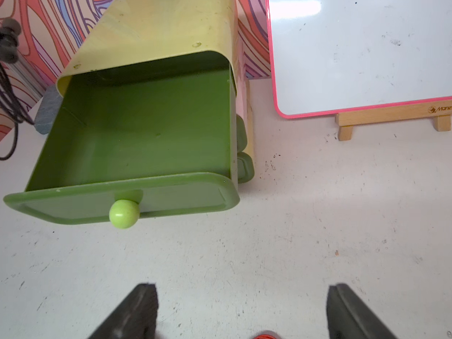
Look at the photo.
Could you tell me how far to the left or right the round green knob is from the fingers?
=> left 104 millimetres
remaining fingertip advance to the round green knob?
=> 100 millimetres
